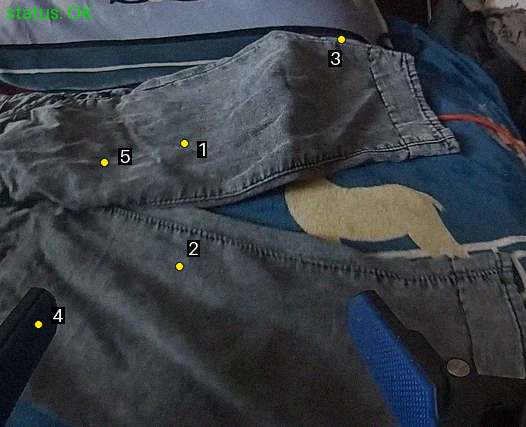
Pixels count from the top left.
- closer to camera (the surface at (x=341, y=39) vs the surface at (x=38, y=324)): The surface at (x=38, y=324).
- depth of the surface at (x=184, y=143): 33.3 cm.
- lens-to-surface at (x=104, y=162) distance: 29.9 cm.
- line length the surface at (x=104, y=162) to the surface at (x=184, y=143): 8.1 cm.
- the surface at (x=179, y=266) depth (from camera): 24.4 cm.
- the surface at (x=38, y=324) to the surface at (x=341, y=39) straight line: 39.9 cm.
